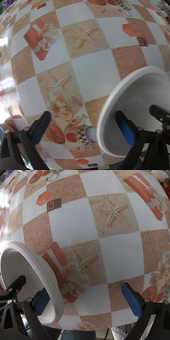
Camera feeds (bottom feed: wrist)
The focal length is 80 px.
Please give distance of the spot at pixel (x=134, y=213) from the spot at pixel (x=148, y=297). Report lengths in centimetres. Round it. Answer: 16 cm
I'd like the distance from the camera to the spot at pixel (x=93, y=256). Report lengths in centimetres. Round it. Answer: 11 cm
Estimate the camera's range to the spot at pixel (x=148, y=297). Report lengths in centimetres. Round it. Answer: 11 cm
Please report the distance between the lens and the spot at pixel (x=143, y=296). Report lengths in centimetres. Round it. Answer: 11 cm
Tell which is farther away: the spot at pixel (x=35, y=243) or the spot at pixel (x=134, y=213). Answer: the spot at pixel (x=35, y=243)
